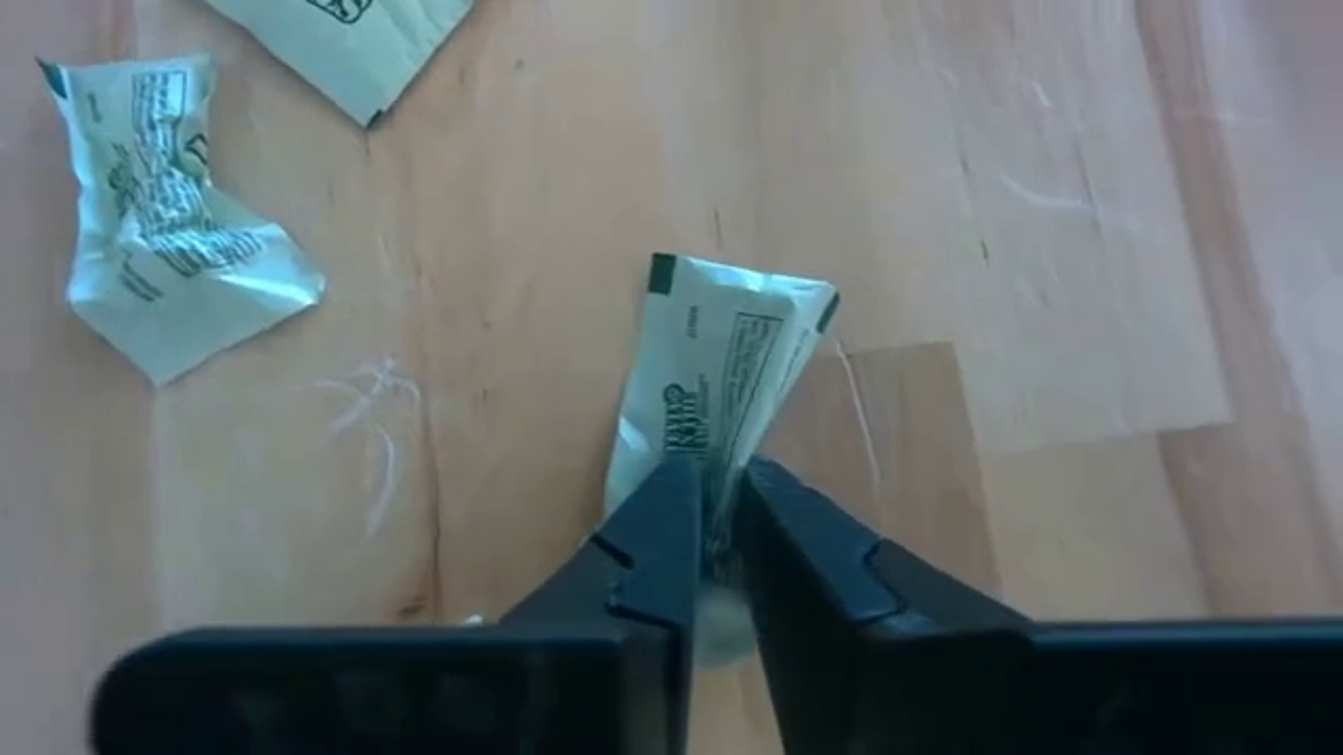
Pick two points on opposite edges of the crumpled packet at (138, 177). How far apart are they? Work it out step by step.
Real size ≈ 4.8 cm
Opposite edges: (79, 65), (227, 347)
Apparent size = √((227 − 79)² + (347 − 65)²) = 318 px
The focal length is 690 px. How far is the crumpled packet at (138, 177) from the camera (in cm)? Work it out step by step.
Depth = focal length × real size / apparent size = 690 × 4.8 / 318 = 10.4 cm
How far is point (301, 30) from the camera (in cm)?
11.0
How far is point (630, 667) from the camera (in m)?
0.040
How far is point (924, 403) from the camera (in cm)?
11.0
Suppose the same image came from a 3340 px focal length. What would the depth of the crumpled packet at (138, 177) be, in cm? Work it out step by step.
Depth = focal length × real size / apparent size = 3340 × 4.8 / 318 = 50.4 cm
